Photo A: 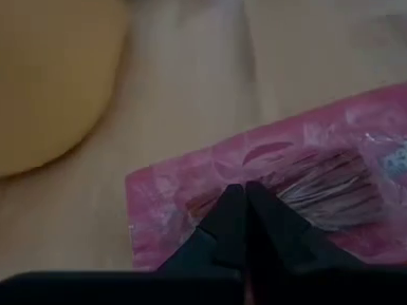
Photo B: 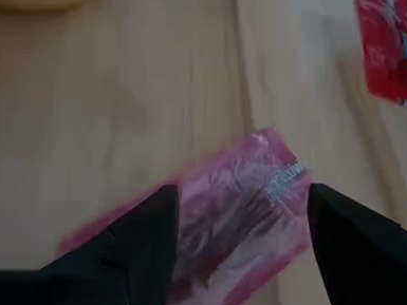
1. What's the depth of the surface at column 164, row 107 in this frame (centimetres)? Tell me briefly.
15.9 cm from the camera.
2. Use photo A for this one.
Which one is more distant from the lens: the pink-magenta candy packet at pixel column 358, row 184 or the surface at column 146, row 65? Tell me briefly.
The surface at column 146, row 65 is further.
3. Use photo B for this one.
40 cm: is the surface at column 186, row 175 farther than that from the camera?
no
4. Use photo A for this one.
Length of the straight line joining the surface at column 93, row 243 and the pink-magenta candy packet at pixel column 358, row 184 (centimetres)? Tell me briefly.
That's roughly 9.4 cm.
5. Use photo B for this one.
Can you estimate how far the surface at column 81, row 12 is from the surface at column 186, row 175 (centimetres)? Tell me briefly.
About 9.5 cm.
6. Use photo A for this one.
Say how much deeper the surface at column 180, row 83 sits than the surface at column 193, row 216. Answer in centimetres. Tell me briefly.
Estimated 4.9 cm.
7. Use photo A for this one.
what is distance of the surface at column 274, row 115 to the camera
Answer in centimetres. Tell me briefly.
It's roughly 13.5 cm from the lens.
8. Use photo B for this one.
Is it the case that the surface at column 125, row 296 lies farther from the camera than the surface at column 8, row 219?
no
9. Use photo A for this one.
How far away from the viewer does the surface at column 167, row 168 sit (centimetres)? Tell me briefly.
Looks like 13.7 cm.
